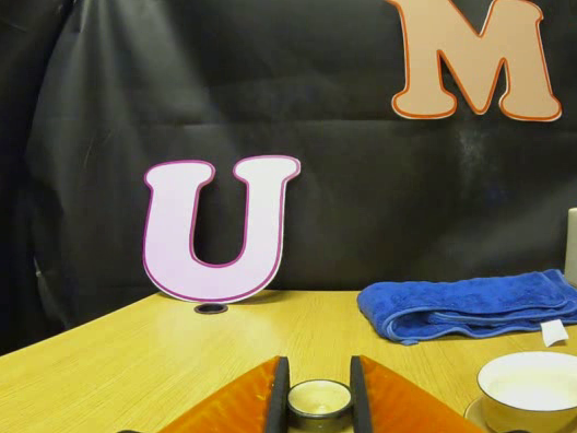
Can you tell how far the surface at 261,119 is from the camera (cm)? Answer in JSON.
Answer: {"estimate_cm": 60.1}
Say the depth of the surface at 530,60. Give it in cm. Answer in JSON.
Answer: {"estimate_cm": 48.2}
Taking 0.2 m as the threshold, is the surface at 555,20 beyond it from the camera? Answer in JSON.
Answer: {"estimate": true}
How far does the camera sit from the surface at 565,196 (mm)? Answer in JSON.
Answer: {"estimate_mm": 507}
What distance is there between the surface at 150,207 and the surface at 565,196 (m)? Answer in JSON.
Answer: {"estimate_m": 0.768}
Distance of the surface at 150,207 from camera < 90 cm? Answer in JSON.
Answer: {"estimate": true}
